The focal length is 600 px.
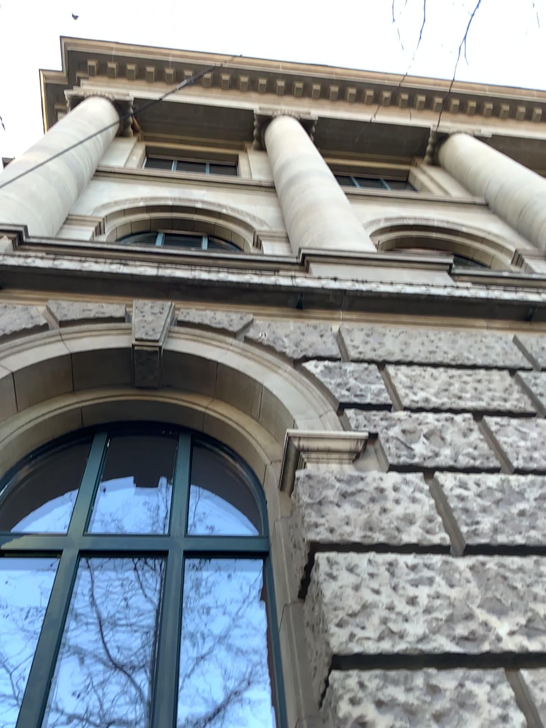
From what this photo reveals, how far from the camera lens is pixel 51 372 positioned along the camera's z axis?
374 cm

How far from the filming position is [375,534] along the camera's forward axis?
265cm

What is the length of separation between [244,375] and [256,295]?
0.92 meters

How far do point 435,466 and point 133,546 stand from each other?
164 centimetres

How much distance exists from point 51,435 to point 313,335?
1831 mm

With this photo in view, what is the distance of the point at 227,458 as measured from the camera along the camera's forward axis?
13.2 feet

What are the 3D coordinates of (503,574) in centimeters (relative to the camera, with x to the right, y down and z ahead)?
(98, 92, 255)

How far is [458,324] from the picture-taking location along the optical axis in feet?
14.9

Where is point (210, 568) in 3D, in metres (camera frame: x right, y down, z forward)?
(-0.33, 1.13, 3.24)

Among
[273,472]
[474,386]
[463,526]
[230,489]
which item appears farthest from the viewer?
[230,489]

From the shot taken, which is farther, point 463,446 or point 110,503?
point 110,503

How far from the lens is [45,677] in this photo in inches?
102

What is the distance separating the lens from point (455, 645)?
2.23 meters

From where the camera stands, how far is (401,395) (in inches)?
144

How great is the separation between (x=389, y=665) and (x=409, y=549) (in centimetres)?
56

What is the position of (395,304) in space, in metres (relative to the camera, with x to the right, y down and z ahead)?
(0.95, -0.41, 4.65)

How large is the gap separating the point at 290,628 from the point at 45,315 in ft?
8.26

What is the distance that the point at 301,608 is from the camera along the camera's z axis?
243cm

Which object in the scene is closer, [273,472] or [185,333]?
[273,472]

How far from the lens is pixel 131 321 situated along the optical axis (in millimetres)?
4109

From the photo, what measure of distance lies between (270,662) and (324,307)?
8.39 feet

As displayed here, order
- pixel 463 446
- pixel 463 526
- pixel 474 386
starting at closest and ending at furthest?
pixel 463 526, pixel 463 446, pixel 474 386

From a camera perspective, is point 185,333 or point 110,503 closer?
point 185,333
